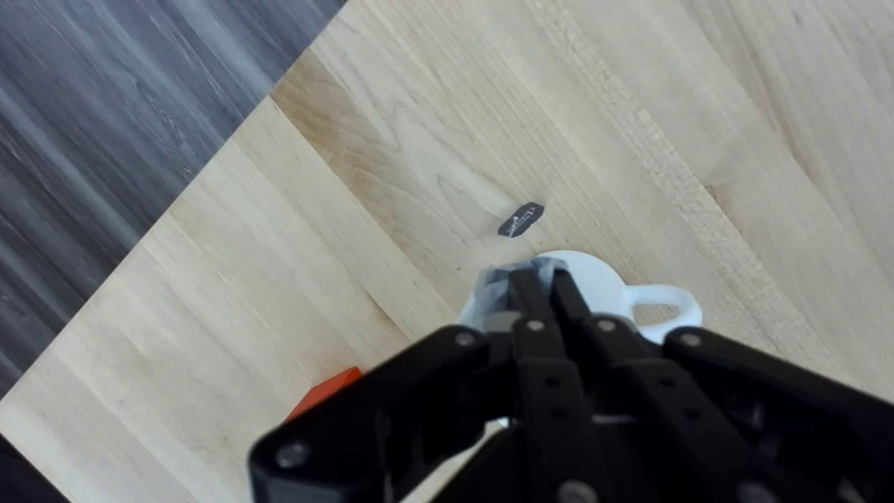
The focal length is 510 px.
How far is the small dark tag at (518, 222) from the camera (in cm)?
31.5
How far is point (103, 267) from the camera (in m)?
1.636
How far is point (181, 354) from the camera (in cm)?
42.3
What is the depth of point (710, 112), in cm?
27.0
